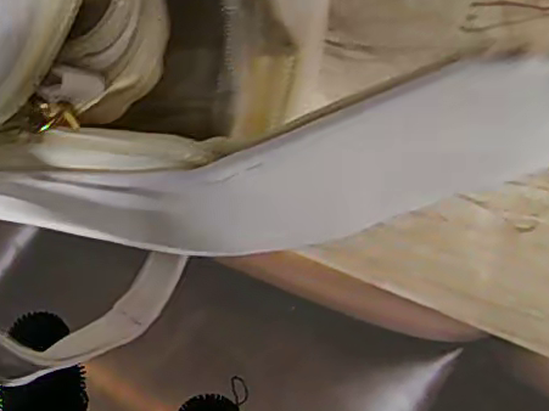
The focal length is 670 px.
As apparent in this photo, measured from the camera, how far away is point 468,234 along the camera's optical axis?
0.424 meters

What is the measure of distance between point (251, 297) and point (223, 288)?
2.6 centimetres

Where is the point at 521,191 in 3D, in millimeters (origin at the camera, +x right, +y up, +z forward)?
(107, 6, 351)

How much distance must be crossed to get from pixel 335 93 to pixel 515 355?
0.321m

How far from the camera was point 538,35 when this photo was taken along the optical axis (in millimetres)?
251

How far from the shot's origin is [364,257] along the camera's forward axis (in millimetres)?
549

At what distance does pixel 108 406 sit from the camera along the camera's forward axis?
0.568m

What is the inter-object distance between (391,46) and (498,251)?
18.2 cm

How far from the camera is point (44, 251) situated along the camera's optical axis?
65.8 cm

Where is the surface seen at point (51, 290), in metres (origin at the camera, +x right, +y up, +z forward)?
(-0.218, -0.084, 0.633)

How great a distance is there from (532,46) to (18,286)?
0.527 metres

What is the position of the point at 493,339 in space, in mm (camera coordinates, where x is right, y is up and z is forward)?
(159, -104, 578)

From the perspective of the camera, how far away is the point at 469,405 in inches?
21.82

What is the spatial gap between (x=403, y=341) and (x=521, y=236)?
0.697 ft

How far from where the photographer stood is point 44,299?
2.066 ft

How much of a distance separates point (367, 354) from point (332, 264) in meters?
0.080

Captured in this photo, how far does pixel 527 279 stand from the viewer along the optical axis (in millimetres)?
444

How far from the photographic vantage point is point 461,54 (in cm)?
27.4
